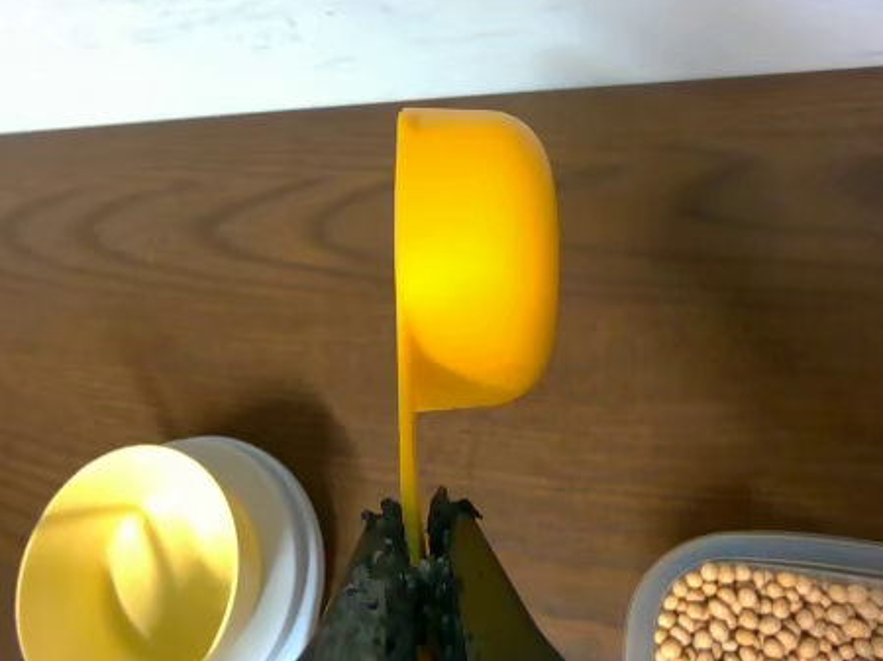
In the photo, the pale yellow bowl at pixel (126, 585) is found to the left of the gripper.
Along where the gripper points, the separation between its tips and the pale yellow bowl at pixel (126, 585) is 17.7 centimeters.
